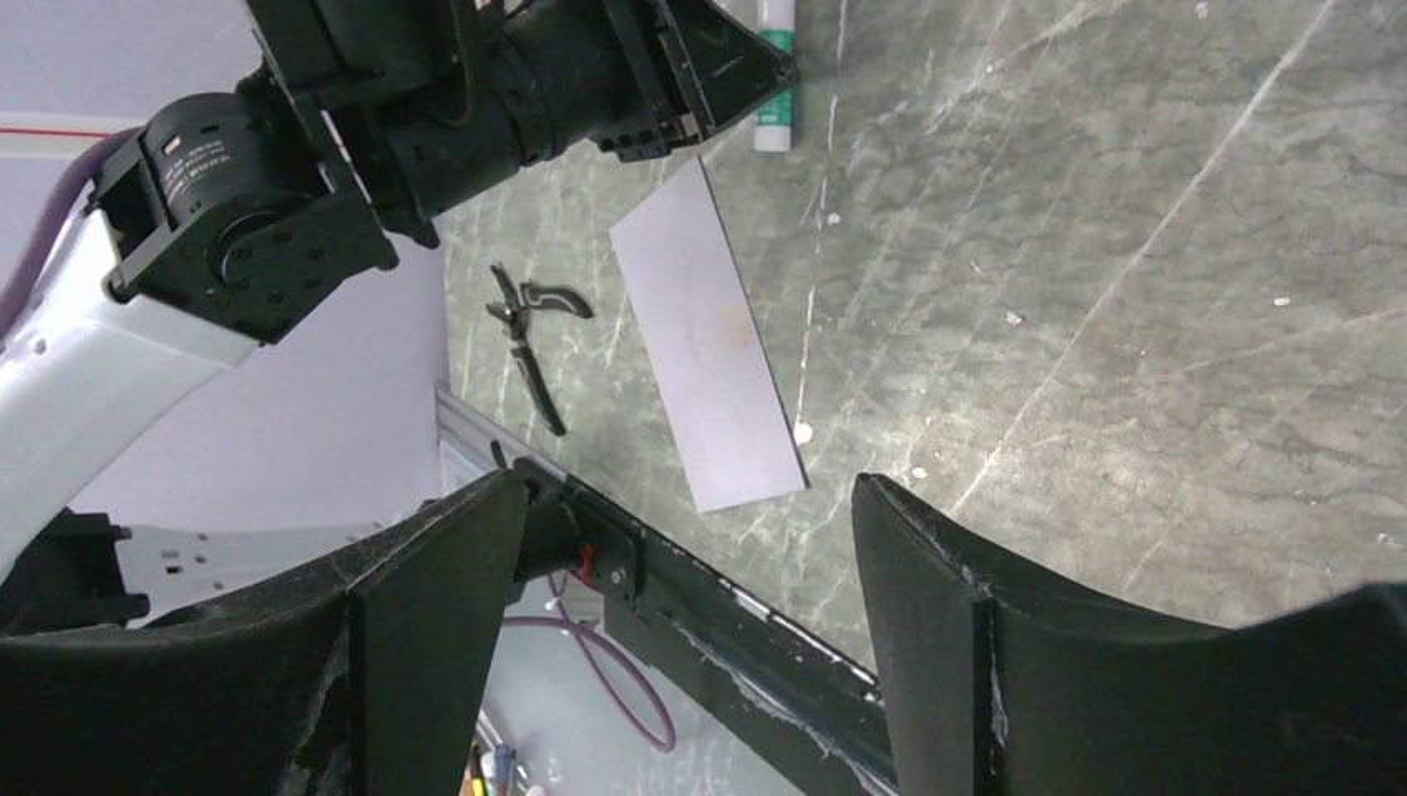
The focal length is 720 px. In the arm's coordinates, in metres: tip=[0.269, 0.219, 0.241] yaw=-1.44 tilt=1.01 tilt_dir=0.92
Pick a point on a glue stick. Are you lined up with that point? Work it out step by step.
Glue stick: pixel (769, 145)
Spot straight below the gripper: (1120, 355)
Error right in the image ≈ -0.189 m
Error up in the image ≈ 0.095 m
Image right, in the arm's axes = (cos(yaw), sin(yaw)) = (cos(-1.44), sin(-1.44)) = (0.130, -0.991)
Image up, in the arm's axes = (-sin(yaw), cos(yaw)) = (0.991, 0.130)
Move = error right * image right + error up * image up = -0.189 * (0.130, -0.991) + 0.095 * (0.991, 0.130) = (0.070, 0.200) m
Target = tip + move = (0.269, 0.219) + (0.070, 0.200) = (0.339, 0.419) m
Distance to move = sqrt(0.070^2 + 0.200^2) = 0.212 m
Lined up (within 0.02 m)? 0.212 >= 0.02, so no
